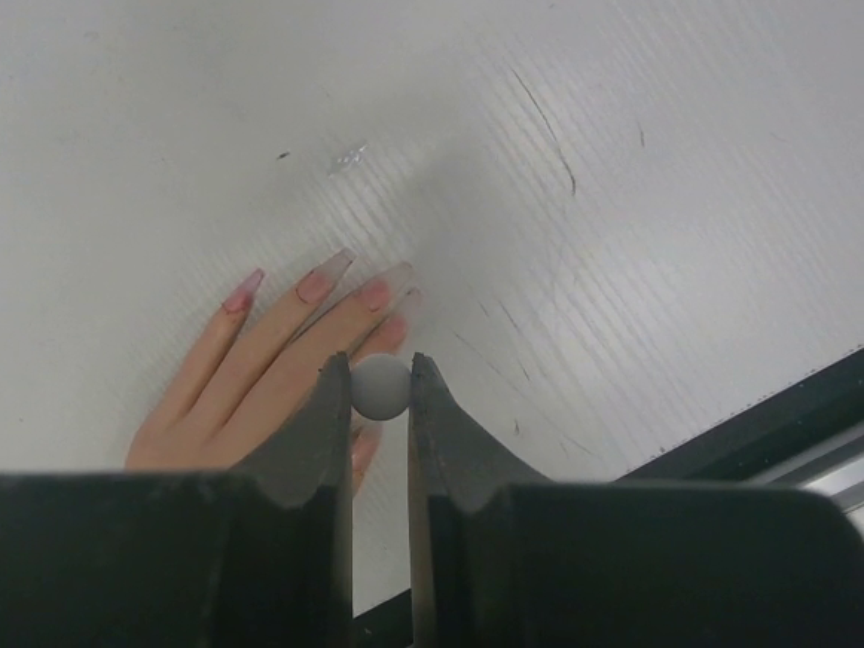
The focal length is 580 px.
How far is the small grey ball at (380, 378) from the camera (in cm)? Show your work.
True size ≈ 1.5 cm
Endpoints: (380, 354), (380, 419)
Size in the image = 419 - 354 = 65 px
Depth = focal length · true size / size in the image = 580 · 1.5 / 65 = 13.4 cm
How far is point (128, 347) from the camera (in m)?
0.244
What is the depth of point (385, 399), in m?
0.135
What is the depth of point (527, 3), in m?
0.196
